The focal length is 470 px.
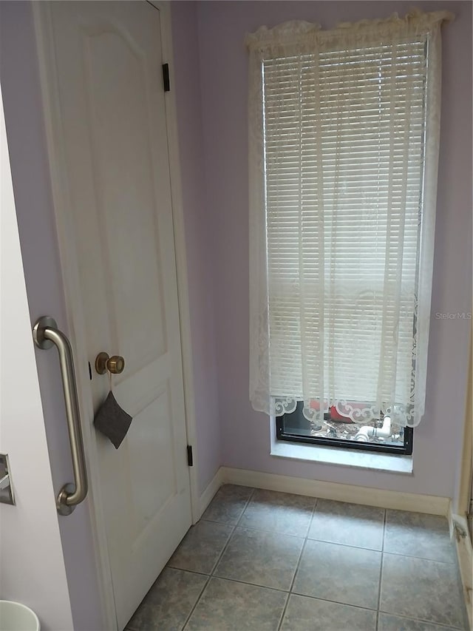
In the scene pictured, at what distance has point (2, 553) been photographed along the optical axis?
4.26 feet

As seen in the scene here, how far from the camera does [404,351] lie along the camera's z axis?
1964 mm

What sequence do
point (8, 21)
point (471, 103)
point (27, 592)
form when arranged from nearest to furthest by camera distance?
point (8, 21) < point (27, 592) < point (471, 103)

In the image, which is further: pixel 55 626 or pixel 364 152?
pixel 364 152

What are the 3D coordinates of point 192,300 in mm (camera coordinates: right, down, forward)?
(-192, -64, 2043)

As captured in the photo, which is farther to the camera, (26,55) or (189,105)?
(189,105)

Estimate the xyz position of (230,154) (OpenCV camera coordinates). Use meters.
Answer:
(-0.03, -0.71, 2.08)

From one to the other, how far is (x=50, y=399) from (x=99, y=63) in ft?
3.25

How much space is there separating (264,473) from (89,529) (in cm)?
116

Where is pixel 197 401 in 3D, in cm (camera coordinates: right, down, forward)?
(-18, 39, 213)

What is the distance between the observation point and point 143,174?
1648mm

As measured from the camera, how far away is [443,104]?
5.82 ft

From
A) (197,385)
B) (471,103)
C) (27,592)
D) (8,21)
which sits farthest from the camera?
(197,385)

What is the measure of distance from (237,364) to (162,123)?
1135mm

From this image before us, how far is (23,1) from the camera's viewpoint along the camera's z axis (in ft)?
3.58

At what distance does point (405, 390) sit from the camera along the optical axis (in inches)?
78.5

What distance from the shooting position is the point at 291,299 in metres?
2.07

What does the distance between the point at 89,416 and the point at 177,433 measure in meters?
0.64

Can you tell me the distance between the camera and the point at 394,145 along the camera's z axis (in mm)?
1801

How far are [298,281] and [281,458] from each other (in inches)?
35.5

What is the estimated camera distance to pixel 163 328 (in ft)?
5.96

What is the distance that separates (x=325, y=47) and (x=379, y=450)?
180 cm
